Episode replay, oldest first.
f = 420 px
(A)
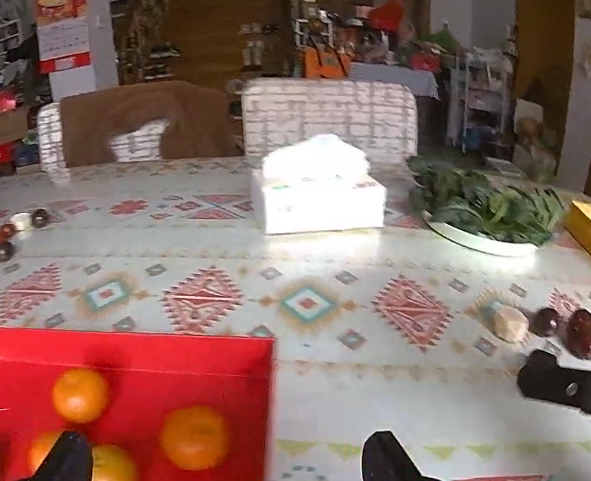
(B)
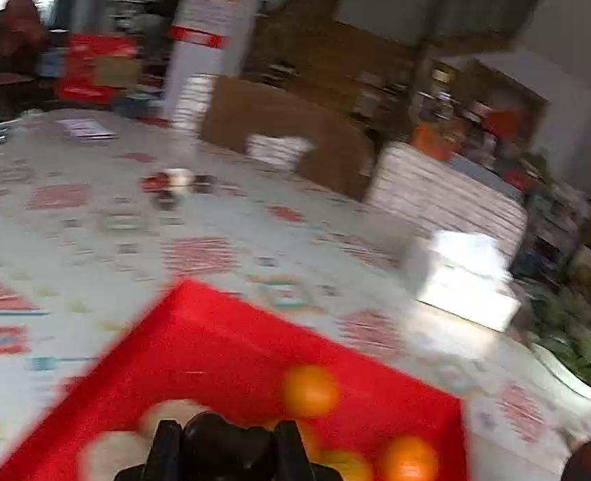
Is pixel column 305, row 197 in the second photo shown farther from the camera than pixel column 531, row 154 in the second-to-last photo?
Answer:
nope
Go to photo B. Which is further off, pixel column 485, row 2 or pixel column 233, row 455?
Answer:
pixel column 485, row 2
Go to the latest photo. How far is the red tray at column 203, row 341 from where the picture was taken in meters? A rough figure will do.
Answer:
0.29 metres
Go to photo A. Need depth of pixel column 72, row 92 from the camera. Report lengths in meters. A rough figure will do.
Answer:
2.31 metres
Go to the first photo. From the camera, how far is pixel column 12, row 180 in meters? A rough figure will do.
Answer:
0.73 metres
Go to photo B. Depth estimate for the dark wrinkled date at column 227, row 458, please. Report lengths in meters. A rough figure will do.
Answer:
0.10 metres
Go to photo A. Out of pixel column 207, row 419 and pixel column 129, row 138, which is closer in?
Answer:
pixel column 207, row 419
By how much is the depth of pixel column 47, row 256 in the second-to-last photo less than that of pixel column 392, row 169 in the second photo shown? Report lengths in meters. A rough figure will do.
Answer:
0.56 metres
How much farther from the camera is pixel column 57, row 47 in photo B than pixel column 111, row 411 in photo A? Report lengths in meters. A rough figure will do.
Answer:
2.71 metres
